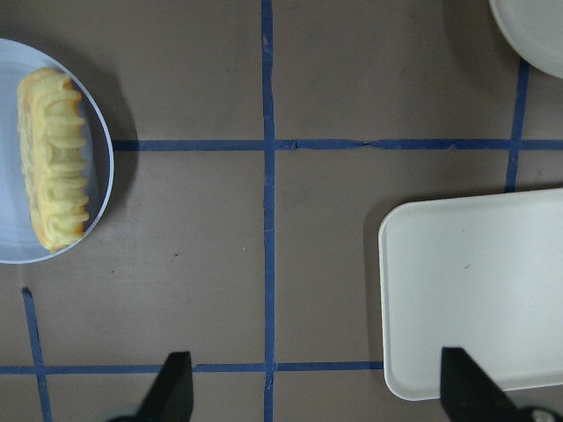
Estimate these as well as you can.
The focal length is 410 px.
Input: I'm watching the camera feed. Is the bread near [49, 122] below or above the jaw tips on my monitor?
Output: above
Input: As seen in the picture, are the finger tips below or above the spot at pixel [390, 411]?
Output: above
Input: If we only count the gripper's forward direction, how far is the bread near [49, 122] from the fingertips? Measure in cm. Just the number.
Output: 16.9
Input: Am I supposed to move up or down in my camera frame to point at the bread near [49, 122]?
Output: up
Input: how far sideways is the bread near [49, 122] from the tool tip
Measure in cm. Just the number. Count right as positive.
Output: -19.4
